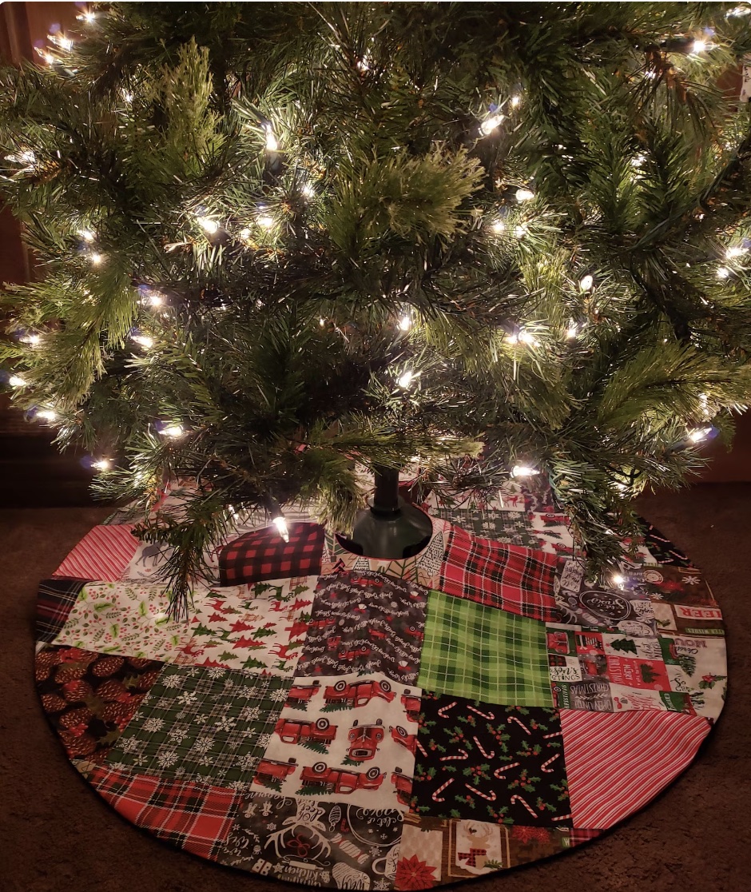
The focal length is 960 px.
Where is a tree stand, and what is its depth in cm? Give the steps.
Pixel: (389, 523)
Edges: (385, 556), (393, 468)
Size in the image = √((393 − 385)² + (556 − 468)²) = 88 px
Actual size ≈ 18.0 cm
Distance = focal length × actual size / size in the image = 960 × 18.0 / 88 = 196.4 cm
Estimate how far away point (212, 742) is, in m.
1.60
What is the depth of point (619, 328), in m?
1.53
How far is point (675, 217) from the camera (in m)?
1.27
